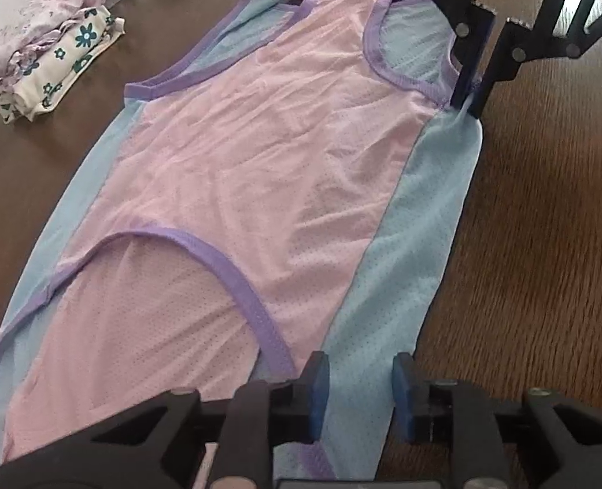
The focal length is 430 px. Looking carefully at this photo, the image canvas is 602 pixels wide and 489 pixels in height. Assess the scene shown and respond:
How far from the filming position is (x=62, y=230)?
11.43 inches

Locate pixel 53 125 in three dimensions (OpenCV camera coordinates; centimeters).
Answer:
(-27.8, -13.1, 40.9)

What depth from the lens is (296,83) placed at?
11.43 inches

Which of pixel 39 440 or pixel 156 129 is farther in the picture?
pixel 156 129

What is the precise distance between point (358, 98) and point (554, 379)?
7.79 inches

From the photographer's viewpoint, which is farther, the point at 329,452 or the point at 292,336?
the point at 292,336

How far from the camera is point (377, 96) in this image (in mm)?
260

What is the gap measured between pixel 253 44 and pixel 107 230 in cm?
19.3

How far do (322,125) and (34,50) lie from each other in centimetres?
38.8

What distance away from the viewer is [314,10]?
13.51 inches

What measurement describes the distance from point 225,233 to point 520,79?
0.208m

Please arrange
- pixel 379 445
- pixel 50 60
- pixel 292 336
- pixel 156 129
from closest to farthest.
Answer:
pixel 379 445, pixel 292 336, pixel 156 129, pixel 50 60

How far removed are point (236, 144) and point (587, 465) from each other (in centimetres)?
26.0

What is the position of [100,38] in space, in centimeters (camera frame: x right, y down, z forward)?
(-26.6, -26.4, 46.9)

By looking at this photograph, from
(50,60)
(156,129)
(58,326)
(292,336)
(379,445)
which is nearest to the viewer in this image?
(379,445)

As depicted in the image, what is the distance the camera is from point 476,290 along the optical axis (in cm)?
18.0

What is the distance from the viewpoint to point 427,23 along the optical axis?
295 millimetres

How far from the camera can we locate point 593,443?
0.067 metres

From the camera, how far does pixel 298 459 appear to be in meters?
0.161

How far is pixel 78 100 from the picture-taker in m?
0.418

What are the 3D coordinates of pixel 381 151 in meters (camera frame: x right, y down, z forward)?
(0.044, -0.052, 0.232)

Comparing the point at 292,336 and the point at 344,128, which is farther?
the point at 344,128

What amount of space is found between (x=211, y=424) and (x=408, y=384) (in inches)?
2.12
